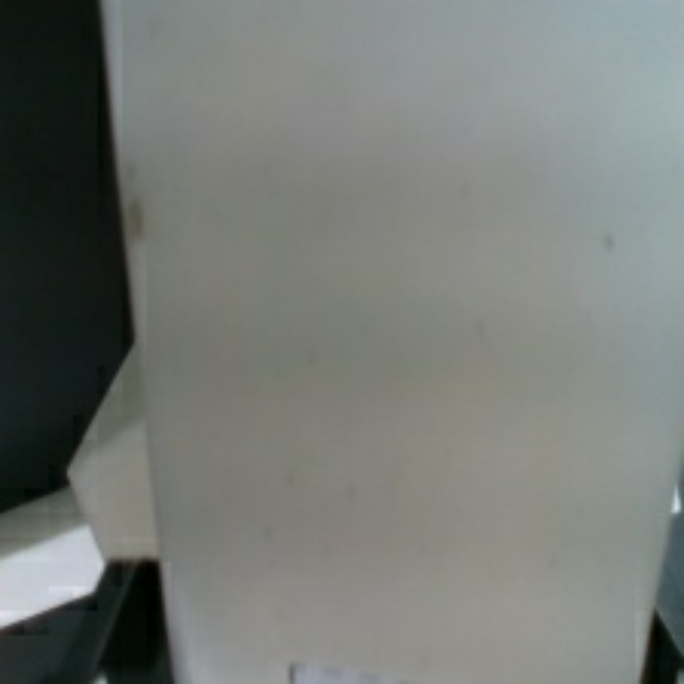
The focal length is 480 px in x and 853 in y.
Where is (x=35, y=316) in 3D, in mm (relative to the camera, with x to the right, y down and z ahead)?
(-145, -5, 225)

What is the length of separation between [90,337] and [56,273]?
0.070ft

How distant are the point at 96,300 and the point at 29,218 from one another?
0.112 feet

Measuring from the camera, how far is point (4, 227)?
0.713ft

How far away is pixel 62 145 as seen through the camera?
212 mm

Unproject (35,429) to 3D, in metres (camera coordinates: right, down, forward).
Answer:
(-0.152, 0.025, 0.236)

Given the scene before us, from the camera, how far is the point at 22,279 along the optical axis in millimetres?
222

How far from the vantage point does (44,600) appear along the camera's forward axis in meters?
0.236

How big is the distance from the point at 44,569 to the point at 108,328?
7.4 cm

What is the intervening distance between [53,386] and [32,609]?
2.51 inches

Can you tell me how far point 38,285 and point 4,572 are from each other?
8.2 centimetres

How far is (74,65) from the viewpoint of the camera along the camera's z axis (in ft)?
0.675

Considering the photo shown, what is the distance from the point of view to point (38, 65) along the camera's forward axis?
20.5 cm

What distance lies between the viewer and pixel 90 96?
0.208 m

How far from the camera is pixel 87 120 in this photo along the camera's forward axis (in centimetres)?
21.0

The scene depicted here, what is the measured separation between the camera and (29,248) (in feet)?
0.721

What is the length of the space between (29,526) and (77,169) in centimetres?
10.4

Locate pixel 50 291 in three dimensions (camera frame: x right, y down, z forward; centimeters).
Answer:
(-13.7, -1.2, 22.4)
